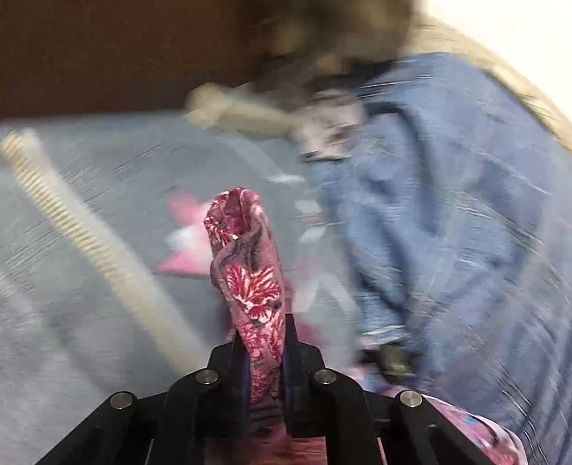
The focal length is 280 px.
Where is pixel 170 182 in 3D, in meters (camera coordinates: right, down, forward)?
(-0.070, -0.031, 0.160)

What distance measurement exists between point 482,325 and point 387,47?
41.0cm

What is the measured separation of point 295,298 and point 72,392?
0.156 metres

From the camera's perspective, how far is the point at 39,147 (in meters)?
0.100

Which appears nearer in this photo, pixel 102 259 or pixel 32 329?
pixel 32 329

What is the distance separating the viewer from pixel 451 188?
306mm

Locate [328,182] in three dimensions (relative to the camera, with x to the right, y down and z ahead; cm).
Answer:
(4.9, -5.8, 31.5)

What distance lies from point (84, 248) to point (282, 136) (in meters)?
0.284

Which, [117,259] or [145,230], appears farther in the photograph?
[145,230]

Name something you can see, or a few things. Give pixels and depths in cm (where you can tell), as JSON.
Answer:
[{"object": "brown headboard", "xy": [74, 30]}, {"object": "small flat box", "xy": [233, 109], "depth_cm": 26.4}, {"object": "grey star-patterned bedsheet", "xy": [28, 279], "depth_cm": 6.8}]

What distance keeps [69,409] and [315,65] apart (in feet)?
1.422

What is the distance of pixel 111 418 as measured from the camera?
0.169ft

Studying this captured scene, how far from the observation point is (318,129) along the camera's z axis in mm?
349

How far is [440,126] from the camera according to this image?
0.992 ft

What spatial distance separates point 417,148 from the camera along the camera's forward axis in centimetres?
31.0

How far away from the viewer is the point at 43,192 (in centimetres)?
9.0

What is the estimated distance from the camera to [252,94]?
0.319 metres

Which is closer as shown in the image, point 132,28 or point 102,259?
point 102,259
